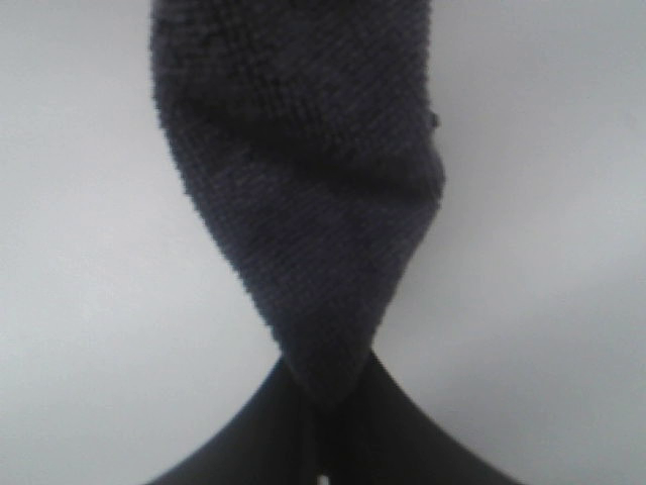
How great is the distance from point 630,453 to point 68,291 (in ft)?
0.848

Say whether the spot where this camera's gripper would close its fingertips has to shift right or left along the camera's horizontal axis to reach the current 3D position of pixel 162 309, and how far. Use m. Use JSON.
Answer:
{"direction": "left", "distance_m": 0.068}

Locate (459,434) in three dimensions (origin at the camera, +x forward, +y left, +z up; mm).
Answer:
(223, -60, -92)

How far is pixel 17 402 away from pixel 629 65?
0.324 metres

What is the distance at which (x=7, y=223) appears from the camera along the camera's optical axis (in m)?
0.211

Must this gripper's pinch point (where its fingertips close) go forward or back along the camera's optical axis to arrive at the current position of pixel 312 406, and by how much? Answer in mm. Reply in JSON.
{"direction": "back", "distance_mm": 38}

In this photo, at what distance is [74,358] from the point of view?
8.11 inches

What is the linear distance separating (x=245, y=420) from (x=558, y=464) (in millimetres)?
206

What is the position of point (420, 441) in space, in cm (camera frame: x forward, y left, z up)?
(7.1, -1.4, -3.0)

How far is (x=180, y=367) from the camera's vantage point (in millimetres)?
211

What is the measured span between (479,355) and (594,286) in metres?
0.066

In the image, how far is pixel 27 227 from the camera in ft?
0.695

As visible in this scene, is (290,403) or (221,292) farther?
(221,292)

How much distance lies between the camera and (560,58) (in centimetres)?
25.9

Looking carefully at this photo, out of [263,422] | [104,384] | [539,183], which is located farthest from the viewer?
[539,183]

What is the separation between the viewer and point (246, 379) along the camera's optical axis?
21.4cm

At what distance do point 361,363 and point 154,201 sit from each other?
0.153 metres

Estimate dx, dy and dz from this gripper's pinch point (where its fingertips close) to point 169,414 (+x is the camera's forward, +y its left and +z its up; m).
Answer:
(0.087, 0.063, -0.046)

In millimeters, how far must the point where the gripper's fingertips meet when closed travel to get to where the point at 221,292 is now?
107

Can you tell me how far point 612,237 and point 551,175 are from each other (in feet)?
0.137

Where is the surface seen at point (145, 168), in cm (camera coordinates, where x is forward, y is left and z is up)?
(22.2, 7.8, 2.5)

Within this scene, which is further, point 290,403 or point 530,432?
point 530,432

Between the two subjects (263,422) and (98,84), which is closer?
(263,422)

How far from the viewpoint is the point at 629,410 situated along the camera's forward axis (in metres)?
0.236

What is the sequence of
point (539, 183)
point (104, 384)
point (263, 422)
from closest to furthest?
point (263, 422)
point (104, 384)
point (539, 183)

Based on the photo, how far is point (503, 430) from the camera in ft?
0.741

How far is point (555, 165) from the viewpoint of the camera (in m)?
0.249
